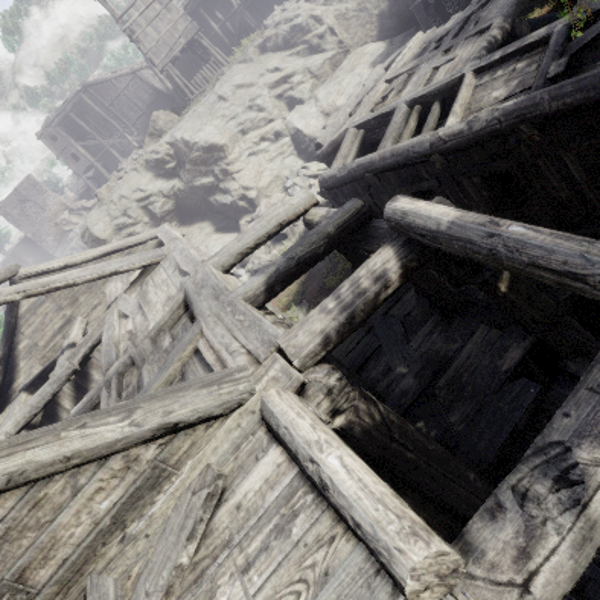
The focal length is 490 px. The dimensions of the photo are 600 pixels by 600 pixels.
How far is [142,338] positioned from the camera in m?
8.79

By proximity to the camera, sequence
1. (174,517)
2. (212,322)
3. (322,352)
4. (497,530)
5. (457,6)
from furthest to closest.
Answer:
(457,6) > (212,322) > (322,352) > (174,517) > (497,530)

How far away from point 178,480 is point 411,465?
2.35 meters

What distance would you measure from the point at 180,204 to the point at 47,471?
23585 millimetres

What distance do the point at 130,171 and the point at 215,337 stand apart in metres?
24.1

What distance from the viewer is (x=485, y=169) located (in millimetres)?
9901

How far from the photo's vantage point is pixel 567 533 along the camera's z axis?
3085mm

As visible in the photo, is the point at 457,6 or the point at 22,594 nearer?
the point at 22,594

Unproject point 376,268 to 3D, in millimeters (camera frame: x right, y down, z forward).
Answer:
(784, -340, 5060)

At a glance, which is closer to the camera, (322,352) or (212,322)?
(322,352)

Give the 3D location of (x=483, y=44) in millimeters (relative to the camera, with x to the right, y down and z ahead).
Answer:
(4299, -6029, 11196)

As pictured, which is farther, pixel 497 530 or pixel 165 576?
pixel 165 576

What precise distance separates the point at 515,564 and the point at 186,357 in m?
4.90

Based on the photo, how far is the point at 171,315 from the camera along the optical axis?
28.9ft

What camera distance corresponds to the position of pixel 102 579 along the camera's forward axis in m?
4.51

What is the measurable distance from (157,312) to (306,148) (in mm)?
16593

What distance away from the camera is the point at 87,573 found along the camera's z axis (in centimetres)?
460

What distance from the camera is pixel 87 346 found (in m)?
13.1

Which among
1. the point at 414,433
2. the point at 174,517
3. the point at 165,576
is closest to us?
the point at 165,576

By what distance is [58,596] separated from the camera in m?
4.56

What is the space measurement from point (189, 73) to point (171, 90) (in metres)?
2.28

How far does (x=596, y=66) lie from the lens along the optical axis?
8.03 meters

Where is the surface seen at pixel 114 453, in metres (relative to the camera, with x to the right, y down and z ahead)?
(-1.65, 1.34, 4.39)
